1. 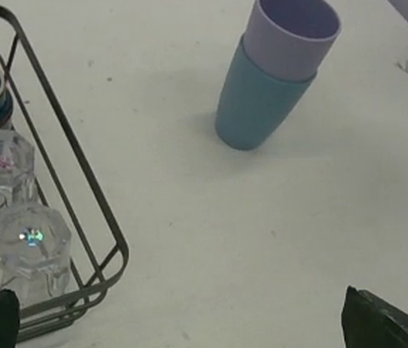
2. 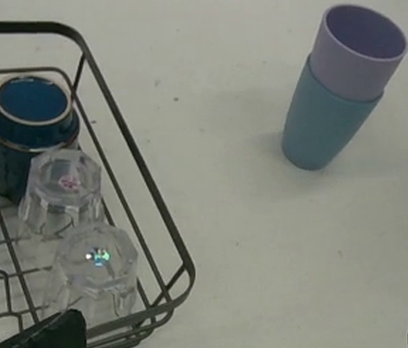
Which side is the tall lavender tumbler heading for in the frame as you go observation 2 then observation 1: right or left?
left
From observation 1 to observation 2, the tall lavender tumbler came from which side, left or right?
left
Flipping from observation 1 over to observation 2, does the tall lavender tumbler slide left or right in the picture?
right
